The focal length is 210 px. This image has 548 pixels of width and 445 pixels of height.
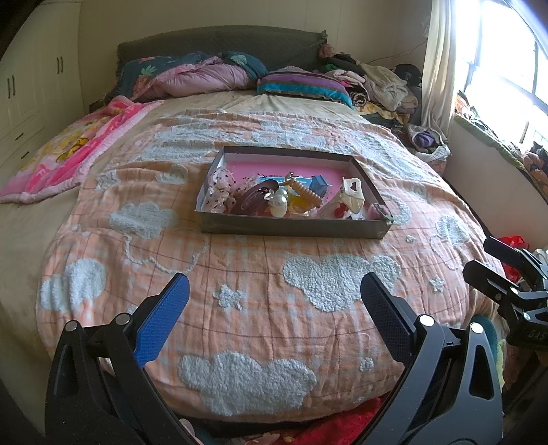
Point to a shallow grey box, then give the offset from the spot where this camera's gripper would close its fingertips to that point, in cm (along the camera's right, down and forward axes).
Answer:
(291, 227), offset (2.5, -2.1, 16.2)

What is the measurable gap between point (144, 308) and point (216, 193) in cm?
26.4

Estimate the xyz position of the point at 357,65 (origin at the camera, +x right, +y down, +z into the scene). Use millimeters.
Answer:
(804, -1453, 1509)

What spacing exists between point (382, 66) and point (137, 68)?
6.965 feet

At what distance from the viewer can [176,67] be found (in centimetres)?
94.5

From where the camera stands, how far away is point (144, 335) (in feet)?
0.20

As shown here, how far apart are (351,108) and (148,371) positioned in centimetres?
155.0

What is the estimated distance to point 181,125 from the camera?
631 mm

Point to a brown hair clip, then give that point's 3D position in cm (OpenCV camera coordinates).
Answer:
(255,198), at (-2.8, -3.0, 32.9)

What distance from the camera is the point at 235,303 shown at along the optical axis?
23.0 cm

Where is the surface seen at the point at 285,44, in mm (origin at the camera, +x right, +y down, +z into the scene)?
(113, -1677, 1524)

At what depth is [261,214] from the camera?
0.32 m

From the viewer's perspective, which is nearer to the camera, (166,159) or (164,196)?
(164,196)

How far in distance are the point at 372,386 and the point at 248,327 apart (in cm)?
18.5

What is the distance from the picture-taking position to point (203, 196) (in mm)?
316

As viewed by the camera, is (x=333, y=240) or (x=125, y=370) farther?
(x=333, y=240)

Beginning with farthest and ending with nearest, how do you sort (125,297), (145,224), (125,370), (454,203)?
(454,203), (145,224), (125,297), (125,370)

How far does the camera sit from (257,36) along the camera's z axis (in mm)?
1454

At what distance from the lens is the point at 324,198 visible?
0.38 meters

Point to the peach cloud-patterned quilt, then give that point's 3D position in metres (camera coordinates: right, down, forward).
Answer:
[239,274], at (-0.042, 0.070, 0.257)
